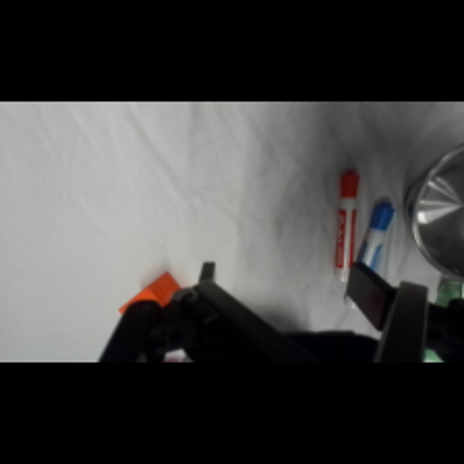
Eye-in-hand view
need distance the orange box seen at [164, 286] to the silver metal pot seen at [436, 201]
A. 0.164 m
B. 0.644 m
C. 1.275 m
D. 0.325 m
D.

